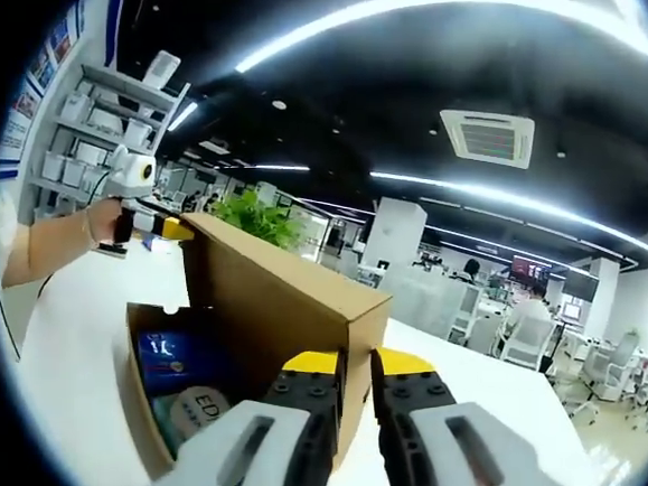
The estimated depth of the lid near column 274, row 267 from the camera is 0.14 meters.
Of the point at column 543, row 222 and the blue printed packet near column 172, row 355, the camera is farther from the point at column 543, row 222.
The point at column 527, row 170 sits 2.07 meters from the camera.
Between the point at column 454, row 261 and the point at column 235, row 112, the one more in the foreground is the point at column 235, row 112.
